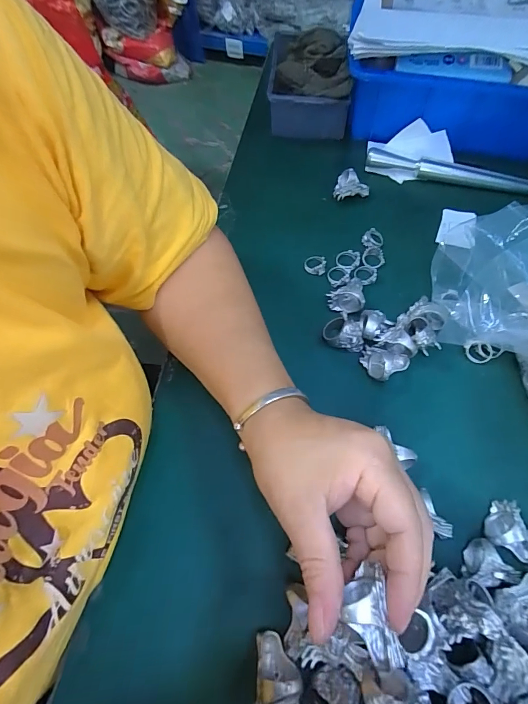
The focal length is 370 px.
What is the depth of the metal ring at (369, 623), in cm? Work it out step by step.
Edge pixels: (362, 562), (389, 672)
Real size ≈ 5.1 cm
Apparent size = √((389 - 362)² + (672 - 562)²) = 113 px
Distance from the camera = focal length × real size / apparent size = 370 × 5.1 / 113 = 16.7 cm
